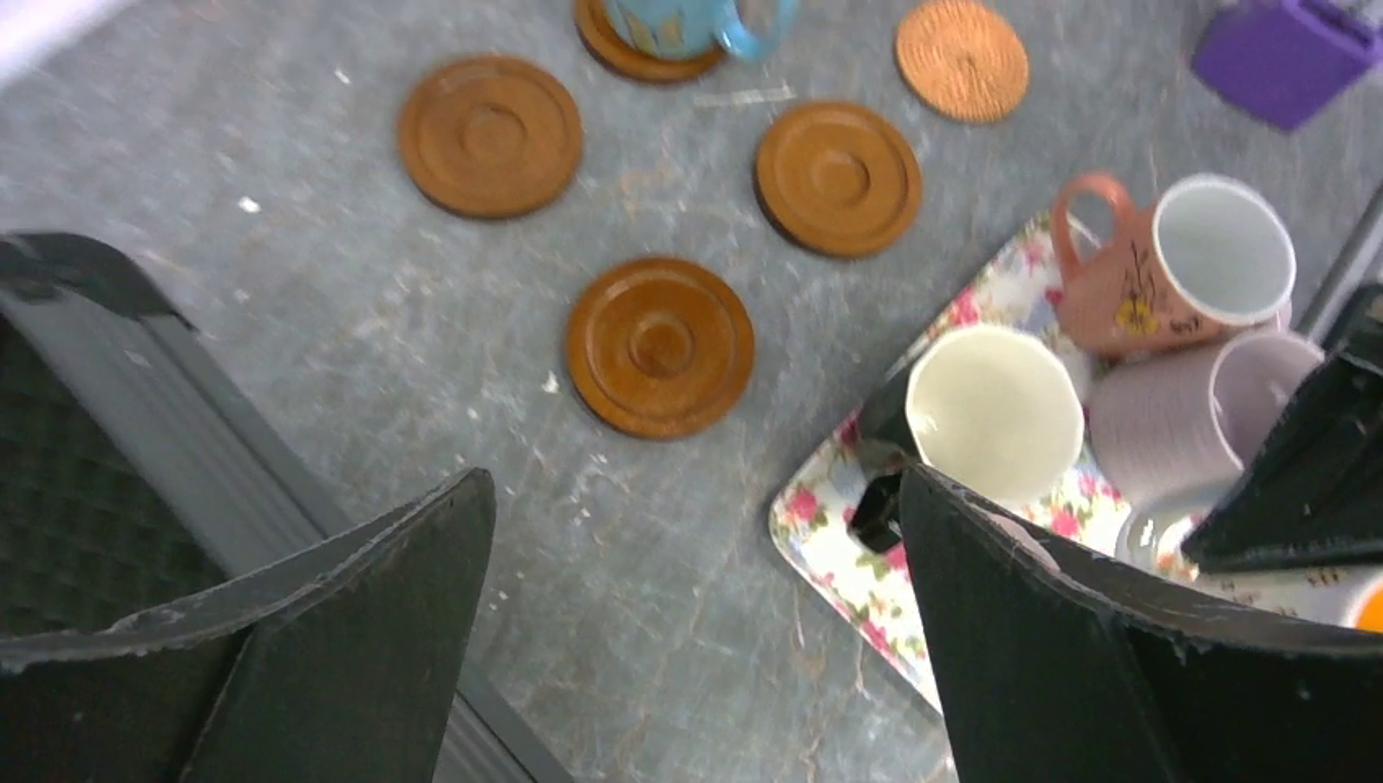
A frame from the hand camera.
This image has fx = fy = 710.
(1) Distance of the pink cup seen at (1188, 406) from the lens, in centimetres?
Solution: It's roughly 36.9 centimetres from the lens.
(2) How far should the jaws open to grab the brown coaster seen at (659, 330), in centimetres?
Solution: Close to 10.8 centimetres.
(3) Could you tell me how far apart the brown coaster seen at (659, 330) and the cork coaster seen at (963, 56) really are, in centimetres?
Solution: Roughly 29.9 centimetres.
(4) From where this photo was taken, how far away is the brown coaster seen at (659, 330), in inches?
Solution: 16.3 inches or so.
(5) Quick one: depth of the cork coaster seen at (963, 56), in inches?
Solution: The cork coaster seen at (963, 56) sits about 19.4 inches away.
